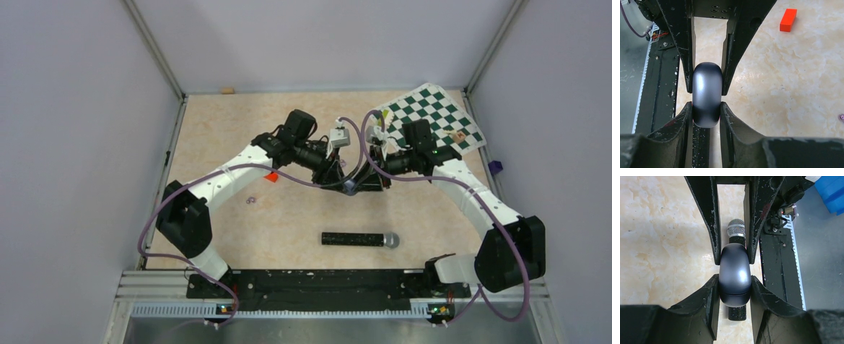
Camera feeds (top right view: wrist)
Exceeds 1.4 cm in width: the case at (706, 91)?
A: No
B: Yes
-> B
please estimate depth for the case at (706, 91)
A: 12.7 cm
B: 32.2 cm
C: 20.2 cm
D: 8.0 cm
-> A
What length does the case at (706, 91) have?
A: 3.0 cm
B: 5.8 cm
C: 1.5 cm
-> B
